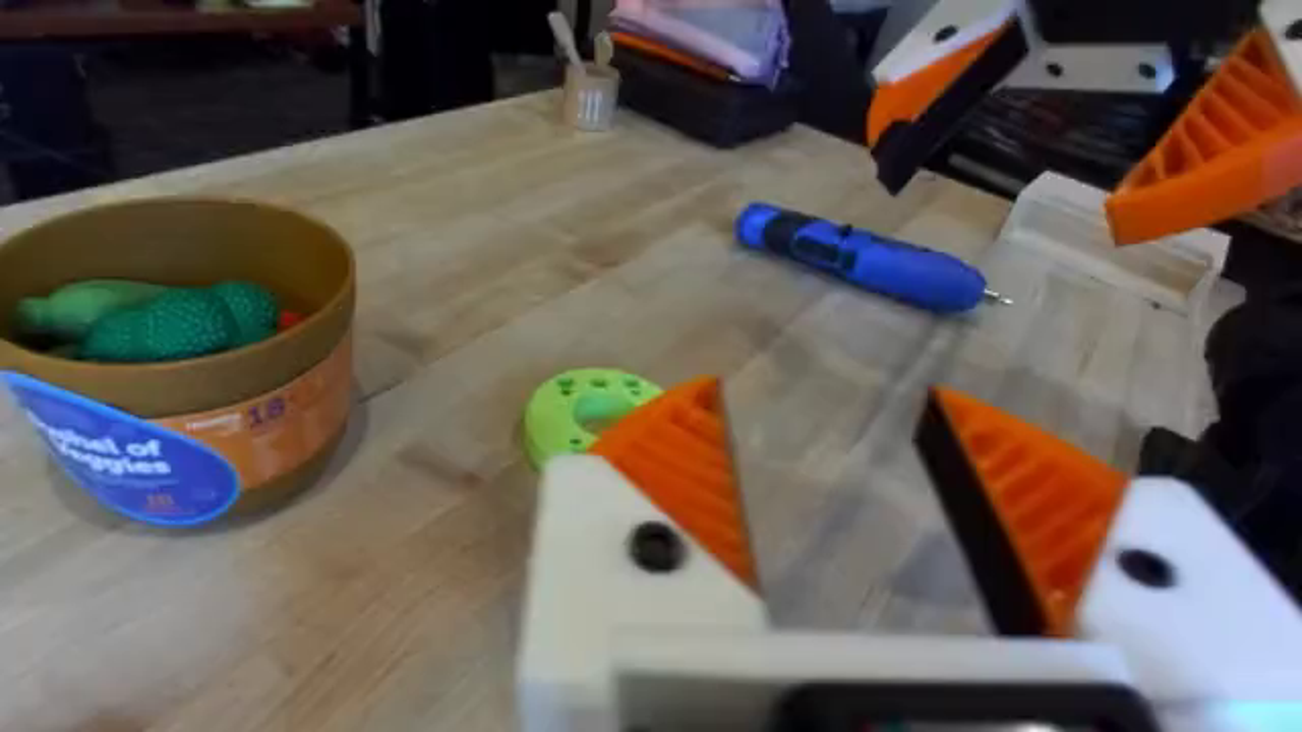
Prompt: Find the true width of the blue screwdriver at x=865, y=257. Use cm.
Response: 4.8

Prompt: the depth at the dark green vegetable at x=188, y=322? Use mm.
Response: 284

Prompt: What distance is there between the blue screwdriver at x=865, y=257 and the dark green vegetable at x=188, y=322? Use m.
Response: 0.485

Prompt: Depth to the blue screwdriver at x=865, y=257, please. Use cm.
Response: 60.6

